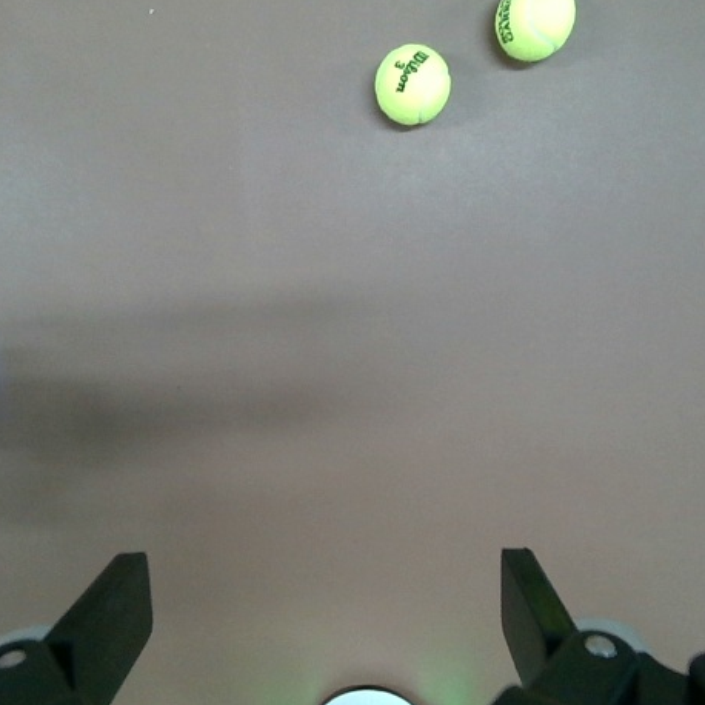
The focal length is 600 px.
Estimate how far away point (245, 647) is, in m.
0.71
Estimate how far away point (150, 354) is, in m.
0.64
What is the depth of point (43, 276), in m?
0.62
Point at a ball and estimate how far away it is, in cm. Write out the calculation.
Position in the image: (411, 77)
Endpoints: (403, 47), (422, 121)
Apparent span = sqrt((422 - 403)^2 + (121 - 47)^2) = 76 px
Real span ≈ 6.5 cm
Depth = focal length * real span / apparent span = 600 * 6.5 / 76 = 51.3 cm
